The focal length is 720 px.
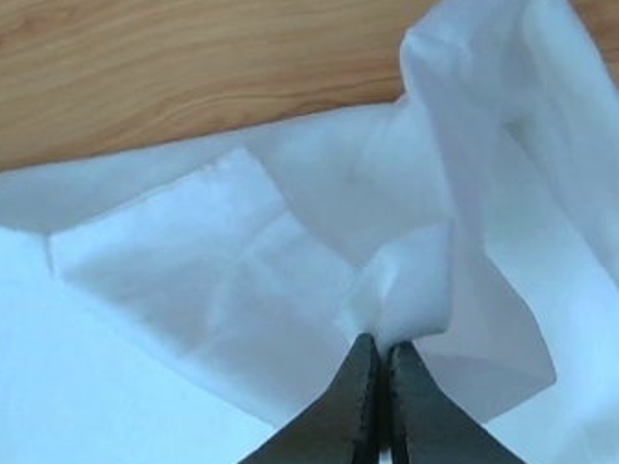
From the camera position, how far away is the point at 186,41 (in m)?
0.296

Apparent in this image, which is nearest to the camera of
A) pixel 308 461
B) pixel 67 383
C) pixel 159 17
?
pixel 308 461

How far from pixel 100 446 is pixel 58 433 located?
0.022m

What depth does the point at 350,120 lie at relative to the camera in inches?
10.65

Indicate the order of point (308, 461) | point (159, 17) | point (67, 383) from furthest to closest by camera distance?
point (67, 383) → point (159, 17) → point (308, 461)

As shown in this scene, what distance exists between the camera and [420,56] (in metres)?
0.235

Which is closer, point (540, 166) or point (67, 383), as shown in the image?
point (540, 166)

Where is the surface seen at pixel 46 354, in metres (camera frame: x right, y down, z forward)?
(-0.117, 0.055, 0.332)

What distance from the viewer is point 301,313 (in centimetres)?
25.9

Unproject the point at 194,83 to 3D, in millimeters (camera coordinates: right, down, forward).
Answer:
(-45, -59, 296)

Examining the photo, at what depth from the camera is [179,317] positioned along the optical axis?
0.893ft

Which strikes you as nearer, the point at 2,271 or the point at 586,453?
the point at 586,453

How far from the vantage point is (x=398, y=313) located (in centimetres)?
14.4

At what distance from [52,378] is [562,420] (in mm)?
223

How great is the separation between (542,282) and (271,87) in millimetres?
128

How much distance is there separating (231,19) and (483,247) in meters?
0.133

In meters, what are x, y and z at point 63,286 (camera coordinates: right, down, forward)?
(-0.096, 0.022, 0.294)

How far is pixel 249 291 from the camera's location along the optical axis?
0.268 m

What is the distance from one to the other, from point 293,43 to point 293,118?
2.9cm

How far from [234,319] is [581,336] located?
0.410 feet

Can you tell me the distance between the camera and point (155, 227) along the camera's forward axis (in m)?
0.282

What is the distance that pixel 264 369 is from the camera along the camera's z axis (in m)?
0.257

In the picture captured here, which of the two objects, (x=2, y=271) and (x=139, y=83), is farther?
(x=2, y=271)
